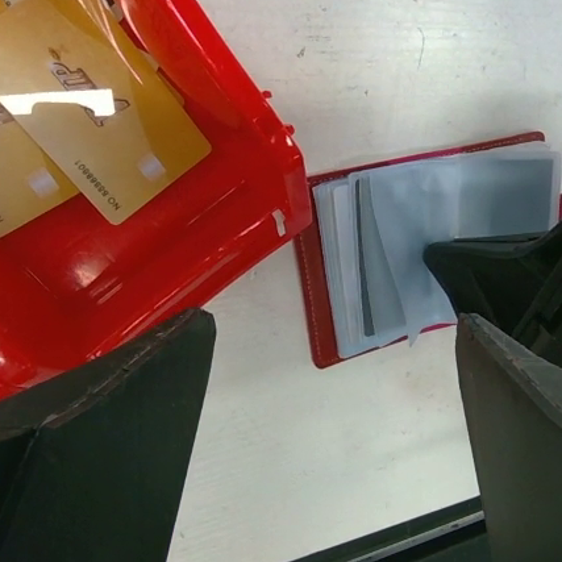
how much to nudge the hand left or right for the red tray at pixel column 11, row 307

The left-right offset of the red tray at pixel column 11, row 307 with respect to the end effector is 11.3cm to the left.

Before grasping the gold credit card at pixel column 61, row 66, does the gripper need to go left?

Yes.

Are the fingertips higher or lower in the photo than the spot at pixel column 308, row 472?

In the photo, the fingertips appear higher than the spot at pixel column 308, row 472.

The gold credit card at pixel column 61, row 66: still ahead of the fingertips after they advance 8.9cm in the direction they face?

Yes.

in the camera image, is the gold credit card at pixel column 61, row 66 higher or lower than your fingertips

In the camera image, the gold credit card at pixel column 61, row 66 appears higher than the fingertips.

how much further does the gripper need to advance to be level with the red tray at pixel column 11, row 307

Projected onto the approach axis, the distance from the fingertips to the red tray at pixel column 11, row 307 comes to 2.8cm.

